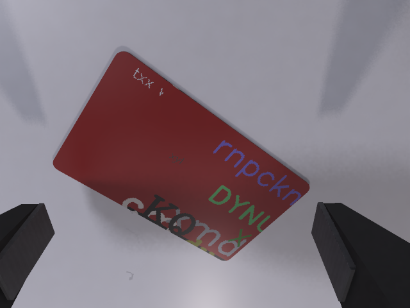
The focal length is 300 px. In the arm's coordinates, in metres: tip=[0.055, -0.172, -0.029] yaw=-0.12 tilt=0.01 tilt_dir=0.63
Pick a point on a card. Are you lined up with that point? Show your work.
Card: at (175, 162)
Going straight down, the gripper lands at: (184, 187)
Error right in the image: about -0.002 m
Error up in the image: about 0.012 m
Image right, in the arm's axes = (cos(yaw), sin(yaw)) = (cos(-0.12), sin(-0.12)) = (0.993, -0.120)
Image up, in the arm's axes = (-sin(yaw), cos(yaw)) = (0.120, 0.993)
Move = error right * image right + error up * image up = -0.002 * (0.993, -0.120) + 0.012 * (0.120, 0.993) = (-0.001, 0.012) m
New position = tip + move = (0.055, -0.172) + (-0.001, 0.012) = (0.054, -0.160) m
Distance to move = sqrt((-0.001)^2 + 0.012^2) = 0.012 m
Lined up (within 0.02 m)? 0.012 < 0.02, so yes
